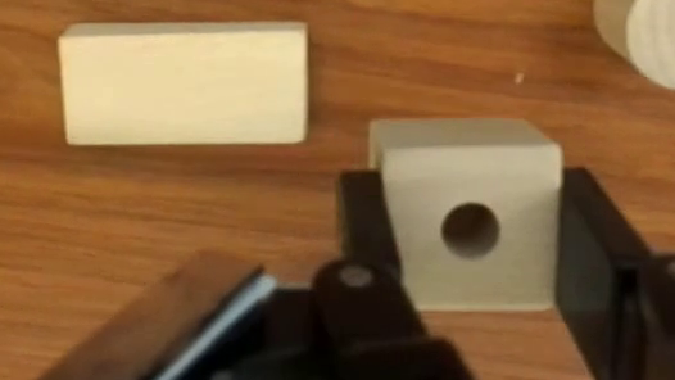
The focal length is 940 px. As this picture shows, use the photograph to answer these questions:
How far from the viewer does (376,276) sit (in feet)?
0.417

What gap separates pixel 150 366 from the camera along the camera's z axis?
0.349 feet

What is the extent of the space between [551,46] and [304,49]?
0.213 feet

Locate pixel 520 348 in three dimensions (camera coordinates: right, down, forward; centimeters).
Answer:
(5.2, 4.5, 27.2)

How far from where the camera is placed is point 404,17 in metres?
0.240

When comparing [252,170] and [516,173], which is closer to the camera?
[516,173]

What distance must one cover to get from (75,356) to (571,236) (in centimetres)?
8.5

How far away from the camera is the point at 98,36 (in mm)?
227

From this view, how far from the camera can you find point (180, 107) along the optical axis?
231 mm

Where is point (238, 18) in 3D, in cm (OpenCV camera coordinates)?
(-2.6, -4.4, 24.1)

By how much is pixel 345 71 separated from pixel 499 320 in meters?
0.084

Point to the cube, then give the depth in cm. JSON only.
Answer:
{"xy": [471, 275], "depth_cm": 17.0}

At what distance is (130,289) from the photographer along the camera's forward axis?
268mm

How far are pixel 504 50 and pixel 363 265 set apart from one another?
128mm

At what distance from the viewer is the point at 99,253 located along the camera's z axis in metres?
0.265

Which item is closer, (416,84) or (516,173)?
(516,173)

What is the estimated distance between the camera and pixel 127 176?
0.257 meters

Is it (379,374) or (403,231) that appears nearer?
(379,374)
